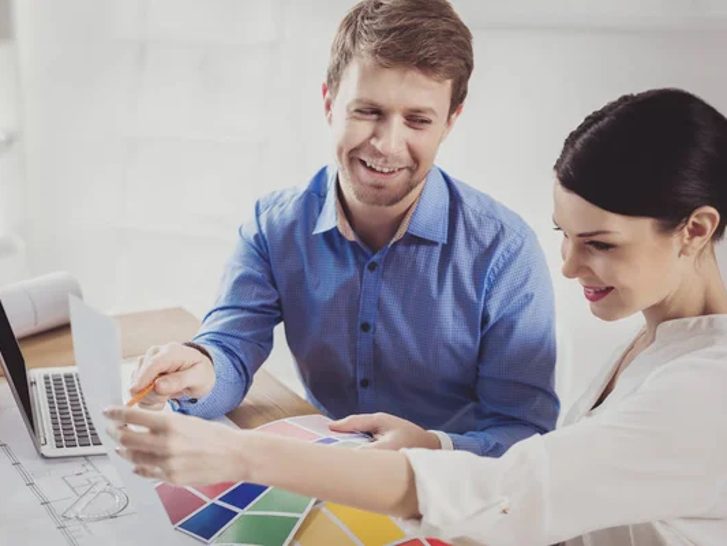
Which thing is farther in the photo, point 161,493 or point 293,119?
point 293,119

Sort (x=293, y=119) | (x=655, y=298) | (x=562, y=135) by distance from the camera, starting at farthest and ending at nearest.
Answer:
(x=293, y=119)
(x=562, y=135)
(x=655, y=298)

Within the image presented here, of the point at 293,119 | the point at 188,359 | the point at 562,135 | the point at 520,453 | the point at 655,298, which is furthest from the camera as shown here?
the point at 293,119

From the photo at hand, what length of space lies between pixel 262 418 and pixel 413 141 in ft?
1.75

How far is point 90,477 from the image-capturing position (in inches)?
50.1

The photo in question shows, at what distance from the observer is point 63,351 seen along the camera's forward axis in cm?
173

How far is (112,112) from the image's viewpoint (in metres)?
2.73

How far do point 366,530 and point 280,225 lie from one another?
0.72 m

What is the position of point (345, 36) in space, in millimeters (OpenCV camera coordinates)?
(-31, -415, 1569)

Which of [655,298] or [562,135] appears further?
[562,135]

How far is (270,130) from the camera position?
8.36 ft

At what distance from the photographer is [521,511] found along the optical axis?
0.93 metres

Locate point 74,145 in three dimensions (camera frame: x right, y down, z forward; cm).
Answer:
(-90, -40, 280)

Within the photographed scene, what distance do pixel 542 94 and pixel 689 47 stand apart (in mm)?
325

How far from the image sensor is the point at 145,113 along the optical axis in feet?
8.74

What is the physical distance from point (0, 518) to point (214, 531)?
0.94 ft

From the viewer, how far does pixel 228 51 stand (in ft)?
8.31

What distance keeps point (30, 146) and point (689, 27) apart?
206 centimetres

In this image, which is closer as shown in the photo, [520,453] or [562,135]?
[520,453]

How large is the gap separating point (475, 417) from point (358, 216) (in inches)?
16.9

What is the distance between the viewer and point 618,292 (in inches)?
44.3

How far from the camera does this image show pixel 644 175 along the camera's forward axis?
1.03 m

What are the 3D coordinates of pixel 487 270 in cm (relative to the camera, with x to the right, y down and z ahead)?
(22, 0, 157)
